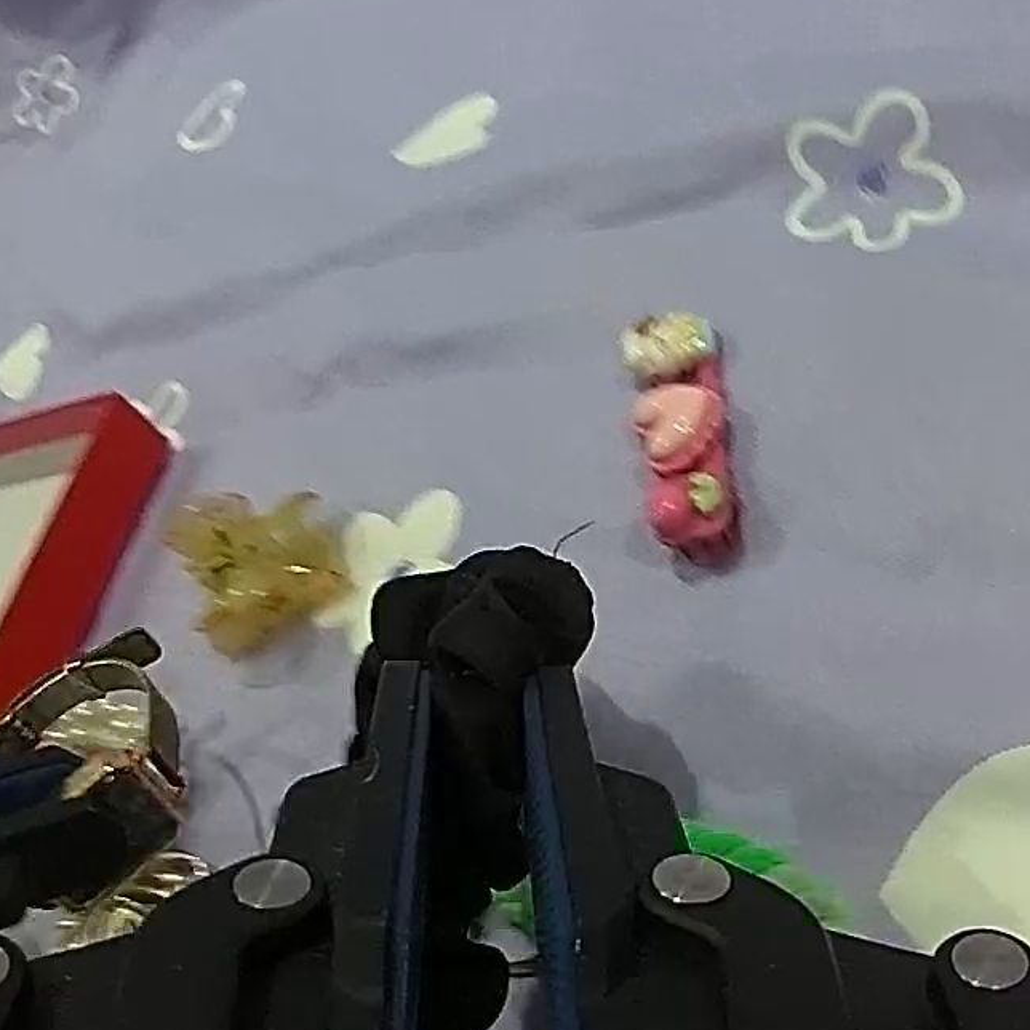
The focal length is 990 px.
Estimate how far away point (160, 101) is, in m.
0.423
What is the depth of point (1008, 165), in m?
0.191
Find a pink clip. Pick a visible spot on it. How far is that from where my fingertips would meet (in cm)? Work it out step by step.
Where the fingertips would meet: pixel (474, 708), depth ≈ 12.9 cm
Pink clip: pixel (686, 469), depth ≈ 18.7 cm
Forward = object depth − fingertip depth = 18.7 − 12.9 = 5.8 cm
Right of the fingertips ≈ 4.1 cm
Down from the fingertips ≈ -3.0 cm
Total distance = √(forward² + right² + down²) = √(5.8² + 4.1² + (-3.0)²) = 7.7 cm
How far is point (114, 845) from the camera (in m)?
0.162
